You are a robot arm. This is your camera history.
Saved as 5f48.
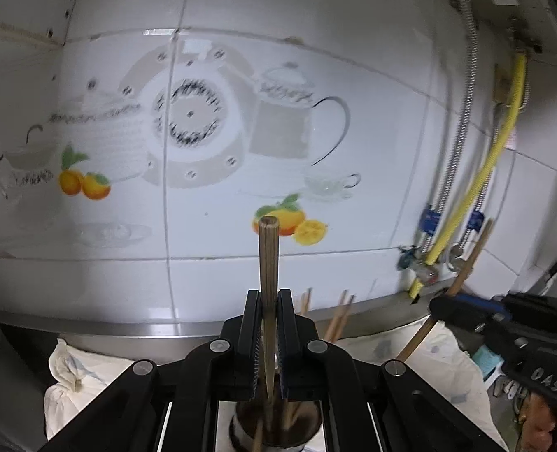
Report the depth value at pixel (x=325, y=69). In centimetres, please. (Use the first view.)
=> 23.6 centimetres.
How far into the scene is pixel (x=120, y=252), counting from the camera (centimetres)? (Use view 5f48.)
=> 25.4 centimetres.
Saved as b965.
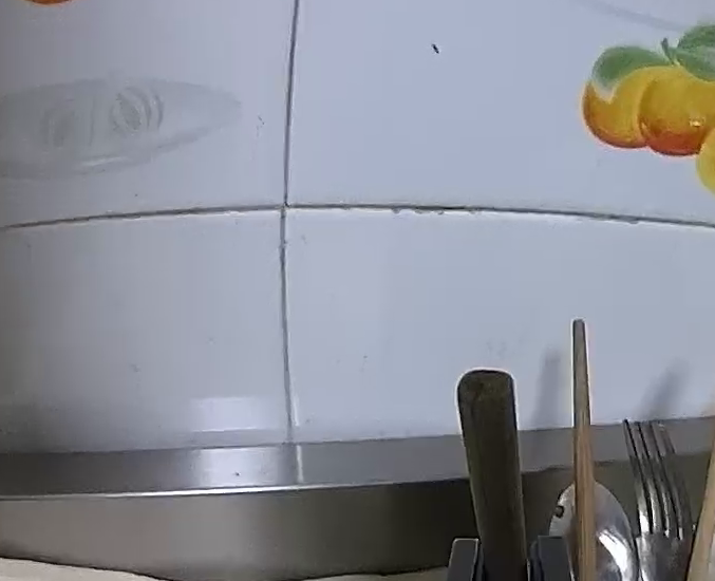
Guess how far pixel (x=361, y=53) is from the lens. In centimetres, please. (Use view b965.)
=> 20.2 centimetres.
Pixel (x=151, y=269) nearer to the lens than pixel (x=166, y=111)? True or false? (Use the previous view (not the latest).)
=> False.
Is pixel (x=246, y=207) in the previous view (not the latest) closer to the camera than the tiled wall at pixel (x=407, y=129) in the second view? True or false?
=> False.
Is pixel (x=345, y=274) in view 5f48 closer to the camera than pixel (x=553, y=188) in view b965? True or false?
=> False.
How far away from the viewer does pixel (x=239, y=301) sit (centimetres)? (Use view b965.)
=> 24.6 centimetres.
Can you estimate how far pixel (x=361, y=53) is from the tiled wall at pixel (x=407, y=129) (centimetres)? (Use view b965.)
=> 3.1 centimetres.
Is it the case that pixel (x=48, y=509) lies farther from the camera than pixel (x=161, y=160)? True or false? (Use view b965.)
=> True.
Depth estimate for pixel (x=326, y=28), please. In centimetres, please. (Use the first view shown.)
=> 21.3 centimetres.
